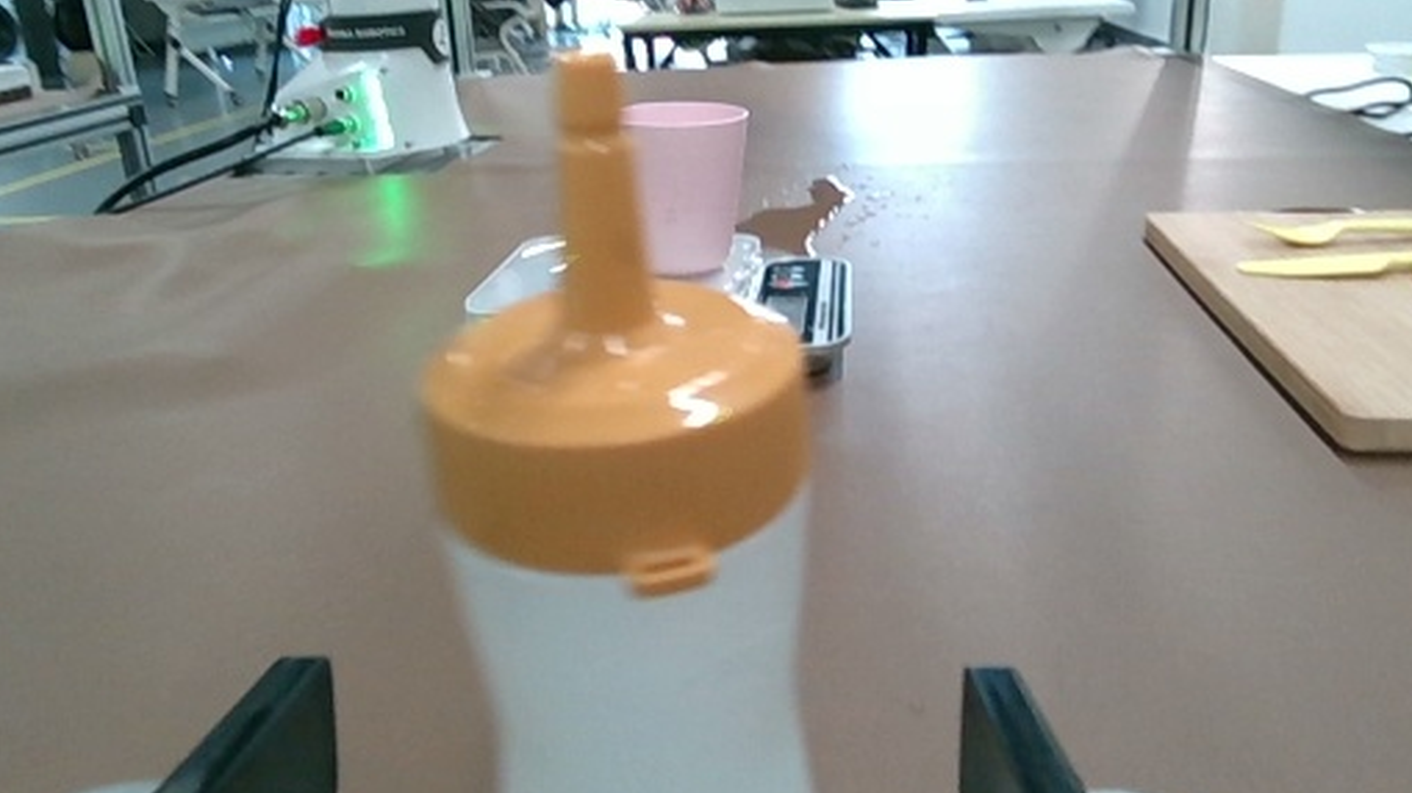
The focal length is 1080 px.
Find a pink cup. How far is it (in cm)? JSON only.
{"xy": [686, 140], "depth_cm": 54.0}
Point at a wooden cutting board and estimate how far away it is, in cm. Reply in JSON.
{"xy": [1396, 372], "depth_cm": 46.7}
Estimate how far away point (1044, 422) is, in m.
0.475
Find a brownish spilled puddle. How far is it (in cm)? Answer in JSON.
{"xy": [786, 228], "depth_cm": 79.7}
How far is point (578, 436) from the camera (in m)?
0.124
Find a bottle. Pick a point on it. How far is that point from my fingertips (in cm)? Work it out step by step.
Where the fingertips would meet: pixel (657, 686), depth ≈ 16.4 cm
Bottle: pixel (620, 417), depth ≈ 12.4 cm
Ahead = object depth - fingertip depth = 12.4 - 16.4 = -4.0 cm
Right of the fingertips ≈ -0.2 cm
Down from the fingertips ≈ -4.6 cm
Distance = √(ahead² + right² + down²) = √((-4.0)² + (-0.2)² + (-4.6)²) = 6.1 cm
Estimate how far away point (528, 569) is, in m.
0.133
